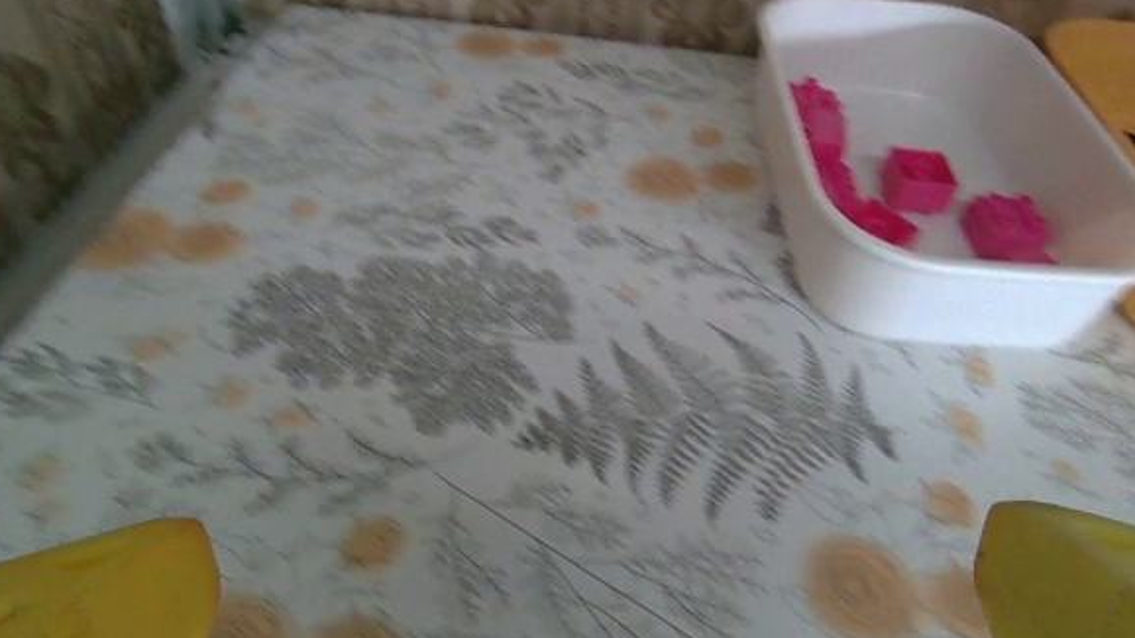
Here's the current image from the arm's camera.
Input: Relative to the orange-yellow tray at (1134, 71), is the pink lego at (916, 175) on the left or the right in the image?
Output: left
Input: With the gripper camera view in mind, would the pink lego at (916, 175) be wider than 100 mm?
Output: no
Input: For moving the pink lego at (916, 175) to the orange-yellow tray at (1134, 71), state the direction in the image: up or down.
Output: up
